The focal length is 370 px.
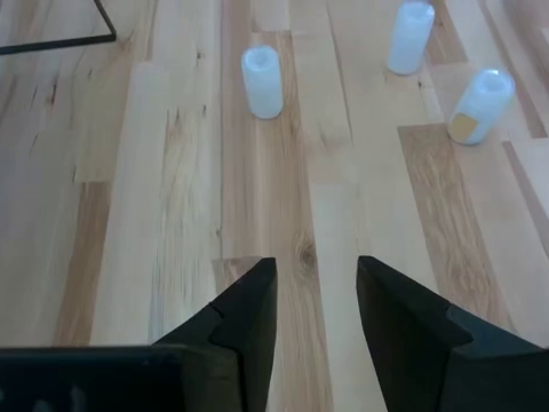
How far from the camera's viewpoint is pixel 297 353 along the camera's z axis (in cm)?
26.3

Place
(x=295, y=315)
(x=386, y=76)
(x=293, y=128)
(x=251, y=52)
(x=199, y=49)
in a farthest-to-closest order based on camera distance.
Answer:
1. (x=199, y=49)
2. (x=386, y=76)
3. (x=293, y=128)
4. (x=251, y=52)
5. (x=295, y=315)

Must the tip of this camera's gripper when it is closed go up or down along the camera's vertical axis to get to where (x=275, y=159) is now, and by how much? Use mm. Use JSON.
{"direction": "up", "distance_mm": 63}

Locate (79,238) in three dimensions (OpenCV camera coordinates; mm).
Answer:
(-165, 28, 315)

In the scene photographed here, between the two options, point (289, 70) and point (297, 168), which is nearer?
point (297, 168)

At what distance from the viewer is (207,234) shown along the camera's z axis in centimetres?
30.9

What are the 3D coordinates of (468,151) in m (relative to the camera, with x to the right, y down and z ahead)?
(0.174, -0.049, 0.329)

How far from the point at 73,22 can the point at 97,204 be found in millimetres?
260

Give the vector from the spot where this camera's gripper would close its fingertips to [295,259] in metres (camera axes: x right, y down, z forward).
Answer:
(0.004, 0.022, 0.185)

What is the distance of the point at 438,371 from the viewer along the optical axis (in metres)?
0.059

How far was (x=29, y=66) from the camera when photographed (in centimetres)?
41.5

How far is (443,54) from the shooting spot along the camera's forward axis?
1.261 ft

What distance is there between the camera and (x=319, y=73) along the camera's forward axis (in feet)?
1.258

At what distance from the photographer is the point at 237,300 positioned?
0.251 ft

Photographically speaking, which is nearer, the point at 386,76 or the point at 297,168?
the point at 297,168

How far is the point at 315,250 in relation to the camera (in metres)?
0.297

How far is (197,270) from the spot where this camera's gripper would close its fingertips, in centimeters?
20.3

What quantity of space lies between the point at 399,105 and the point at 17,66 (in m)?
0.416

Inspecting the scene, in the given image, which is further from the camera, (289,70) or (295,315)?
(289,70)

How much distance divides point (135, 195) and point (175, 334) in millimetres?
289

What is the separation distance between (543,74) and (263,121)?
0.285 m

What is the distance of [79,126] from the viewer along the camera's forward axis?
14.64 inches

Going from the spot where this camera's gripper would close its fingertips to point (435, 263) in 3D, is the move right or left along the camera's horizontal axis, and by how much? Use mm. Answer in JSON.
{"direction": "right", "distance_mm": 113}

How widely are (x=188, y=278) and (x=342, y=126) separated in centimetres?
19.6

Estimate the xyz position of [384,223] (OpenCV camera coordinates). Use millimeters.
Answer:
(91, 15, 303)

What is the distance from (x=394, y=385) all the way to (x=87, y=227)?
0.305m

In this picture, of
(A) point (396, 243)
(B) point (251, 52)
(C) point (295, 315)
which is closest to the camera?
(C) point (295, 315)
